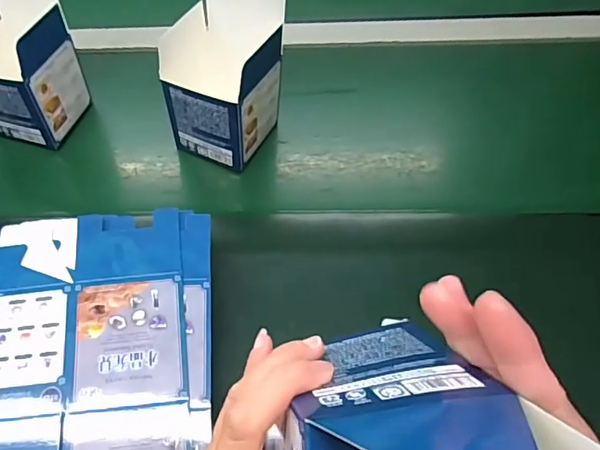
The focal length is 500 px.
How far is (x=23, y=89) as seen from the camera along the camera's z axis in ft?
1.440

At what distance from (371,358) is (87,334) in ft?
0.674

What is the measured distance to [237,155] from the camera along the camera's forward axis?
488mm

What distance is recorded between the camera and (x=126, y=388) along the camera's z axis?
32.3 cm

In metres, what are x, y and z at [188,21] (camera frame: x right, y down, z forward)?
(-0.099, -0.180, 0.433)

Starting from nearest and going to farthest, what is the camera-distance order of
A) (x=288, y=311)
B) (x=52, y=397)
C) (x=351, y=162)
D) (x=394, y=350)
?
1. (x=394, y=350)
2. (x=52, y=397)
3. (x=288, y=311)
4. (x=351, y=162)

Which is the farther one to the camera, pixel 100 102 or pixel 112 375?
pixel 100 102

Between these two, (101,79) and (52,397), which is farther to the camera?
(101,79)

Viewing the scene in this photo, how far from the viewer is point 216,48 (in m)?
0.435

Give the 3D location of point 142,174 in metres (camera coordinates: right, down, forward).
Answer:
(-0.164, -0.053, 0.502)

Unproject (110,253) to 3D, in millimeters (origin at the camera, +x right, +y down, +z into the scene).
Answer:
(-144, 21, 364)

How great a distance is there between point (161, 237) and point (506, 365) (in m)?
0.261

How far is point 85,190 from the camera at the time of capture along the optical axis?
1.839 feet

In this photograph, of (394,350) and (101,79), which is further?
(101,79)

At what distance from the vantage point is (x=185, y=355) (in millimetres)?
340

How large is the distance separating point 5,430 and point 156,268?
0.143 m

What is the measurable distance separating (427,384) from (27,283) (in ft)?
0.946

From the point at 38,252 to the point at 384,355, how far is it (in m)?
0.270

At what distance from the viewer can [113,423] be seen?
313 mm

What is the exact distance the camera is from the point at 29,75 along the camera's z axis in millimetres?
435

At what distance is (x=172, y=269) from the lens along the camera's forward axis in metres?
0.367

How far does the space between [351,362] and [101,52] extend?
0.515 metres

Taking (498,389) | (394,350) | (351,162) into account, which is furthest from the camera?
(351,162)
